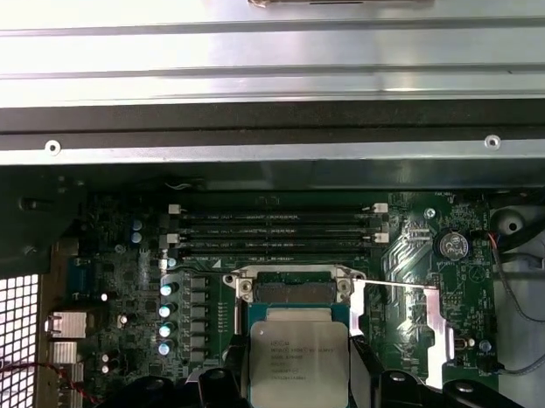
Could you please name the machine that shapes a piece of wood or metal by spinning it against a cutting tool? A lathe
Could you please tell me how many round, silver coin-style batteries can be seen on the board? There is one coin-style battery on the board.
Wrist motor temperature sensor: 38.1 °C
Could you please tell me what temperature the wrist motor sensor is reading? The wrist motor sensor is reading 38.1 °C.
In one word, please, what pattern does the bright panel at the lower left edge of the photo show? Grid
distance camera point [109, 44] 12in from the camera.
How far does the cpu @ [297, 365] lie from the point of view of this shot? Roughly 6in from the viewpoint.
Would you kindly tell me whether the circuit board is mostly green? Yes, it is.
